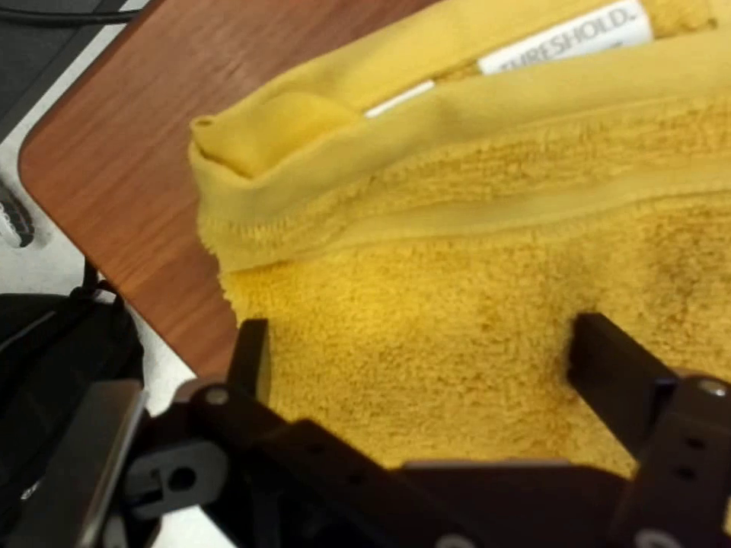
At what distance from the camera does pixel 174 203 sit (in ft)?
0.60

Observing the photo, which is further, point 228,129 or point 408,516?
point 228,129

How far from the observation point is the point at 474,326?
16.1 cm

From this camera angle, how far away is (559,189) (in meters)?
0.15

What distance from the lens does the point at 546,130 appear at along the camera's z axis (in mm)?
146

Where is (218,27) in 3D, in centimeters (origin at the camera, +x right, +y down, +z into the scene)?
(-4.4, -7.5, 16.6)

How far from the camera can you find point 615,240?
0.509ft

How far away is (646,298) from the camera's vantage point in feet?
0.53

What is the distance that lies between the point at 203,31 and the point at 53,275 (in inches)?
37.57

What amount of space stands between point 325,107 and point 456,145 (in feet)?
0.12

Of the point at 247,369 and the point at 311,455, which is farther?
the point at 247,369

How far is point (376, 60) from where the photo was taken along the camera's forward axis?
14.5 centimetres

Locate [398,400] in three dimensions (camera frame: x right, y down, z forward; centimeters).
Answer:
(0.9, 3.7, 16.5)

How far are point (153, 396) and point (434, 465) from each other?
112.0 centimetres

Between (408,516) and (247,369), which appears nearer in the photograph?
(408,516)

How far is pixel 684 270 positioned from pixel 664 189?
0.02m

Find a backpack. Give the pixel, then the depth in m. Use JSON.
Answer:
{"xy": [5, 403], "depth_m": 0.756}

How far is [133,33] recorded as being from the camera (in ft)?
0.55
